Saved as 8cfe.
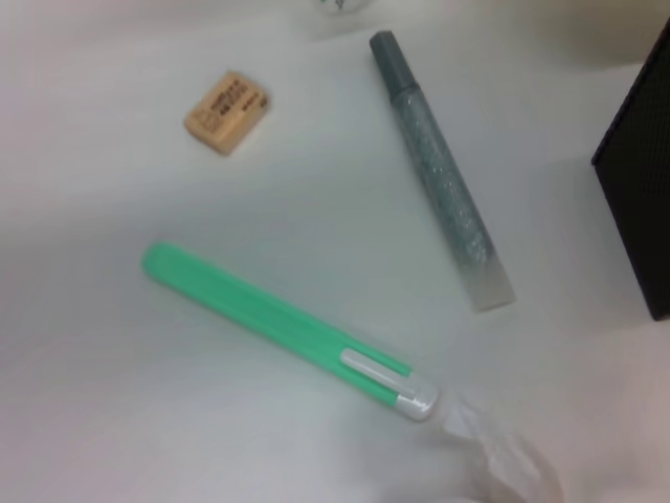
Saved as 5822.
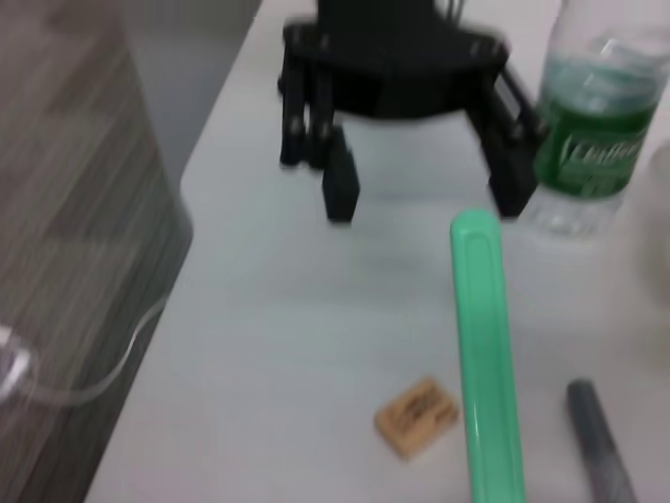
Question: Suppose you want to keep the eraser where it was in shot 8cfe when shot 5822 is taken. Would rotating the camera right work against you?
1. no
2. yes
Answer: 1

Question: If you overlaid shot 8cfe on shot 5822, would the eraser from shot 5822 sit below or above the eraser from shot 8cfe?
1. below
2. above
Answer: 1

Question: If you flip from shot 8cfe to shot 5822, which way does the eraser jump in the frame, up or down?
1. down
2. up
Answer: 1

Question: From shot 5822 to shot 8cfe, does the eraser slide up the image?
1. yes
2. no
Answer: 1

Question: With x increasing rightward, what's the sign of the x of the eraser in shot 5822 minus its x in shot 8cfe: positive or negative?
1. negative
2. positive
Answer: 2

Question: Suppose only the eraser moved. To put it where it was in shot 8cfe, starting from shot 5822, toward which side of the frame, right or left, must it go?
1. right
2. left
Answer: 2

